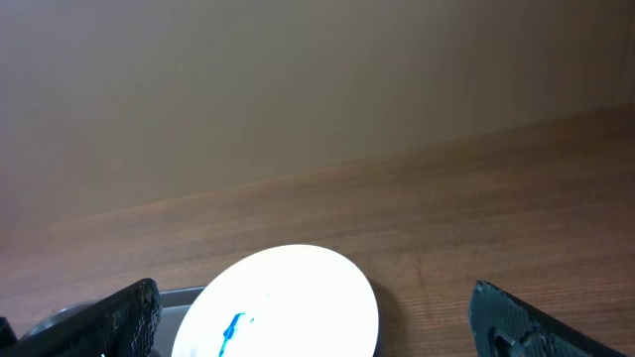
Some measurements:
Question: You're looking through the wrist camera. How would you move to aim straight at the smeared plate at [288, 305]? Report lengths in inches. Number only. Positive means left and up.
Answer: [1.1, -7.1]

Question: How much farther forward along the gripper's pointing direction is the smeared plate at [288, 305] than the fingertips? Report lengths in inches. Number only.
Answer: 6.6

